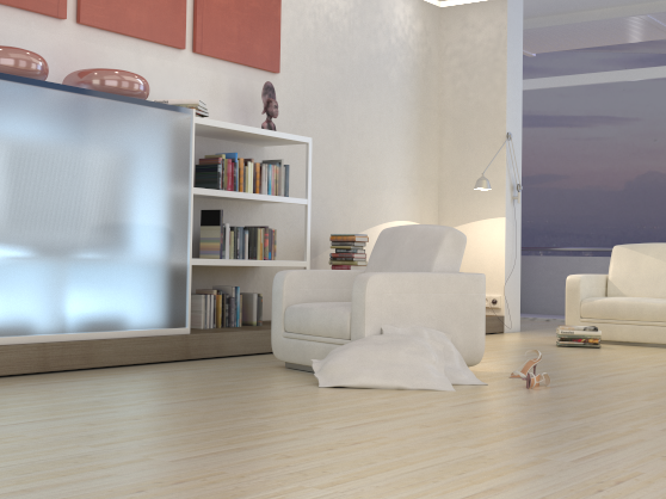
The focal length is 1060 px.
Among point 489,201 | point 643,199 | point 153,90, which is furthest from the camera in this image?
point 643,199

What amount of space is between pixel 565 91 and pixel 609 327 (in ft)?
27.9

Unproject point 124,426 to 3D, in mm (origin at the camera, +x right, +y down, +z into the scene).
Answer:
(-765, 651, 3859)

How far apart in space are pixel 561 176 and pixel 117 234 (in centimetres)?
1183

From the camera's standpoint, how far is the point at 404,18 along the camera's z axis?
9.96 metres

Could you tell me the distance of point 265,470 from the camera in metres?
3.14

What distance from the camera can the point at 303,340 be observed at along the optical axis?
6.03 metres

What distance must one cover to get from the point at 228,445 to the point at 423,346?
6.98 ft

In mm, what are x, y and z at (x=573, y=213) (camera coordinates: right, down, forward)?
(3704, -571, 16758)

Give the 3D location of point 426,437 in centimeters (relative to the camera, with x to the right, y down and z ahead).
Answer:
(33, 67, 386)

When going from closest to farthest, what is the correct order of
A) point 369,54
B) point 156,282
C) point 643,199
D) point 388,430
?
point 388,430 < point 156,282 < point 369,54 < point 643,199

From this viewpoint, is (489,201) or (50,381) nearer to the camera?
(50,381)

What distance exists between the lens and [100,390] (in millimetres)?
4878

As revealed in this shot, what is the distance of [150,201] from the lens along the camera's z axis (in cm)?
620

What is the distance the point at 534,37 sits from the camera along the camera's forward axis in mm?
13427

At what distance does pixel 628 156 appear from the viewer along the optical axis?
55.3 ft

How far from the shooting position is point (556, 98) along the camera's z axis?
1675cm

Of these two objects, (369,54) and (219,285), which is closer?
(219,285)

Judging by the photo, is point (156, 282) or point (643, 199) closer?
point (156, 282)

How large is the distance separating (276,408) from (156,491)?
168cm

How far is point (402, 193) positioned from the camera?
32.7 ft

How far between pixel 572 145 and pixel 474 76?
684 cm

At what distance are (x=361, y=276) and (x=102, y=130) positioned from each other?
1670 mm
